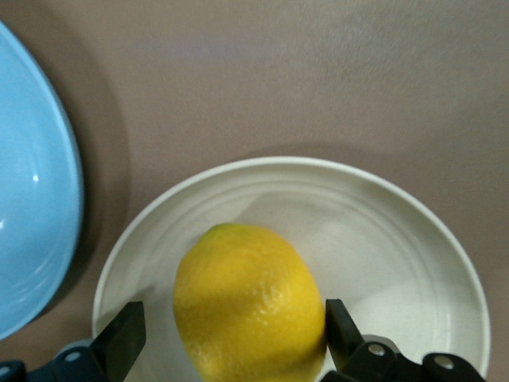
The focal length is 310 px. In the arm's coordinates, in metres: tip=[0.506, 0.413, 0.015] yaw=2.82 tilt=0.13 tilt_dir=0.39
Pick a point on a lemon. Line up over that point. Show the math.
Lemon: at (250, 312)
Spot straight below the gripper: (236, 304)
Gap right in the picture ≈ 0.012 m
Gap up in the picture ≈ 0.022 m, after correcting for the viewing angle (in raw pixels, the point is below the landing spot)
Picture right, in the arm's axes = (cos(yaw), sin(yaw)) = (cos(2.82), sin(2.82)) = (-0.949, 0.316)
Picture up, in the arm's axes = (-sin(yaw), cos(yaw)) = (-0.316, -0.949)
Move = gap right × picture right + gap up × picture up = 0.012 × (-0.949, 0.316) + 0.022 × (-0.316, -0.949) = (-0.018, -0.017) m
Goal = tip + move = (0.506, 0.413) + (-0.018, -0.017) = (0.488, 0.396) m
Length of the move = √((-0.018)² + (-0.017)²) = 0.025 m
Lined up before moving (within 0.02 m)? 0.025 ≥ 0.02, so no
